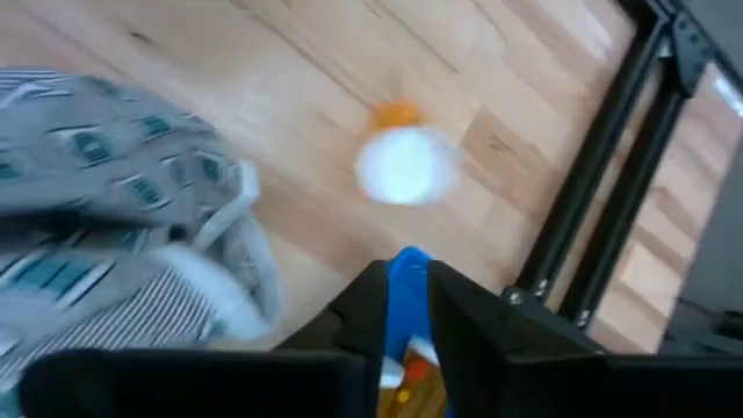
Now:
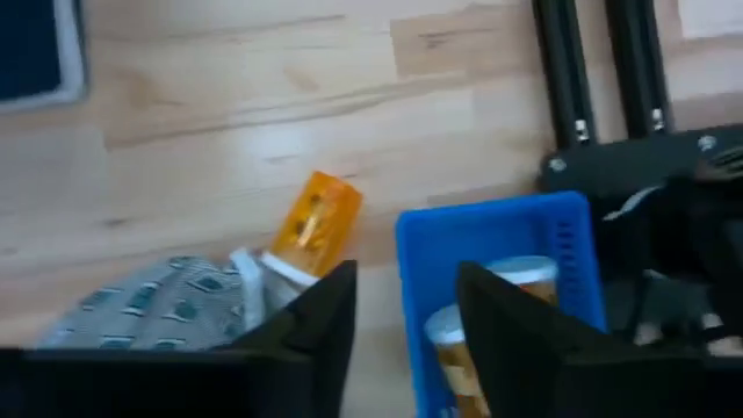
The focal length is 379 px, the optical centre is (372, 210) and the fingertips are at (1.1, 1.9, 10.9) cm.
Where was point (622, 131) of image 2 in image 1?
[557, 309]
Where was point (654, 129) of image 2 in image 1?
[578, 323]
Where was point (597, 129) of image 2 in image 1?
[549, 294]
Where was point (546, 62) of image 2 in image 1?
[546, 224]
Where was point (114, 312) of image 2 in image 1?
[125, 116]
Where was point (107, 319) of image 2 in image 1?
[107, 114]
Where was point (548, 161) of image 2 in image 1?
[509, 292]
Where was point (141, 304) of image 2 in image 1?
[152, 131]
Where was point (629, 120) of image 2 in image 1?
[568, 305]
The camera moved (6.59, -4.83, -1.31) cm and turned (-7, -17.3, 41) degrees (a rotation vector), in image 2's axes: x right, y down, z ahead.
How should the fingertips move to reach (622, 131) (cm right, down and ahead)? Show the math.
Same point in image 1: (557, 309)
Lens distortion: small
With the camera's turn undone = (557, 309) rotated by (7, 17.3, -41) degrees = (729, 57)
Disparity in x = 729 - 622 = 107 px
Pixels from centre = 729 - 372 = 357 px
Depth = (focal length · move right - pixels from centre · move ahead) / disparity = (379 · 6.59 - 357 · (-1.31)) / 107 = (2497.61 - (-467.67)) / 107 = 2965.28 / 107 = 27.7 cm
Right of the camera ≈ 18.5 cm
Down from the camera ≈ -5.8 cm
From the fingertips = (right, down, depth) - fingertips = (18.5, -5.8, 27.7) - (1.1, 1.9, 10.9) = (17.4, -7.7, 16.8) cm
Between the fingers? no
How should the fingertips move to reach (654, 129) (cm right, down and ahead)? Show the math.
Same point in image 1: (578, 323)
Lens distortion: small
With the camera's turn undone = (578, 323) rotated by (7, 17.3, -41) degrees = (767, 50)
Disparity in x = 767 - 654 = 113 px
Pixels from centre = 767 - 372 = 395 px
Depth = (focal length · move right - pixels from centre · move ahead) / disparity = (379 · 6.59 - 395 · (-1.31)) / 113 = (2497.61 - (-517.45)) / 113 = 3015.06 / 113 = 26.7 cm
Right of the camera ≈ 20.1 cm
Down from the camera ≈ -5.8 cm
From the fingertips = (right, down, depth) - fingertips = (20.1, -5.8, 26.7) - (1.1, 1.9, 10.9) = (19.0, -7.7, 15.8) cm
Between the fingers? no
